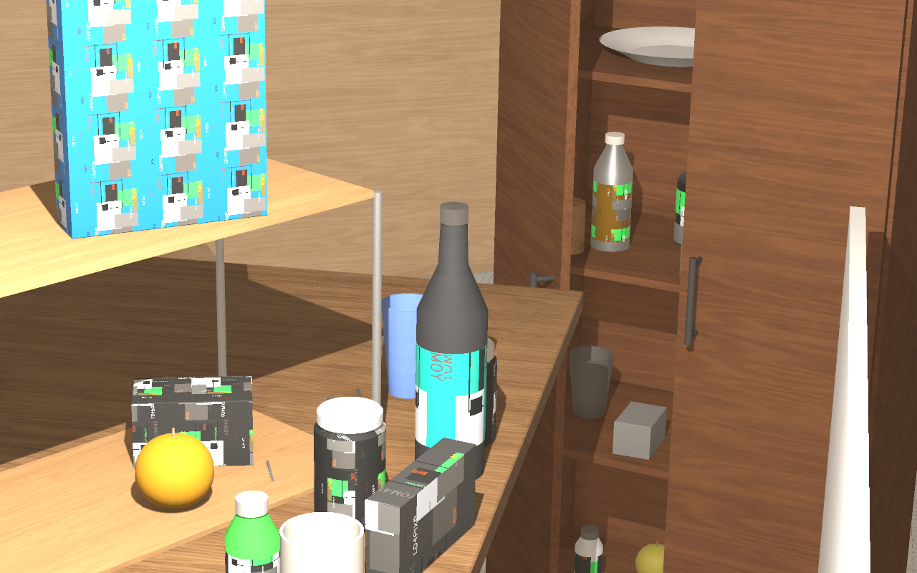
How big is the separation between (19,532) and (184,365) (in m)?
0.487

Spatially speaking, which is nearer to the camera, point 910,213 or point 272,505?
point 272,505

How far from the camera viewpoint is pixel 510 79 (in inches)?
115.38

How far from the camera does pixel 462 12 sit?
15.443 ft

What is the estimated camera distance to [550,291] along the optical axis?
272.3cm

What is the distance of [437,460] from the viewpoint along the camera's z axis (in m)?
1.958

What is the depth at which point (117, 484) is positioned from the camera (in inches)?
82.40

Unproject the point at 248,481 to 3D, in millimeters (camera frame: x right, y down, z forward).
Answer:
(-223, 208, 2106)

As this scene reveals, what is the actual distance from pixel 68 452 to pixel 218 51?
1.739 feet

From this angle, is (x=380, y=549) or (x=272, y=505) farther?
(x=272, y=505)

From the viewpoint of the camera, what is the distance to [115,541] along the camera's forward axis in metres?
1.967

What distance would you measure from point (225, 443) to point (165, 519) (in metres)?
0.144

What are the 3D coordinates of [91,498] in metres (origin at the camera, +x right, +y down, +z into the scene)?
(-0.383, 0.221, 2.059)

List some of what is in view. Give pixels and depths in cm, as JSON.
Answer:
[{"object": "jar", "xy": [348, 455], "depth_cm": 197.1}, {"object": "bottle", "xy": [252, 536], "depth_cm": 178.5}]

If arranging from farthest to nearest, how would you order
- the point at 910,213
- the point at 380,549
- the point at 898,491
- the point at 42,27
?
the point at 42,27, the point at 898,491, the point at 910,213, the point at 380,549

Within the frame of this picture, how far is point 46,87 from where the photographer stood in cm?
446.0

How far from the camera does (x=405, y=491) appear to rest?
1889mm

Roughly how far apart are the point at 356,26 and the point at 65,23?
112.01 inches
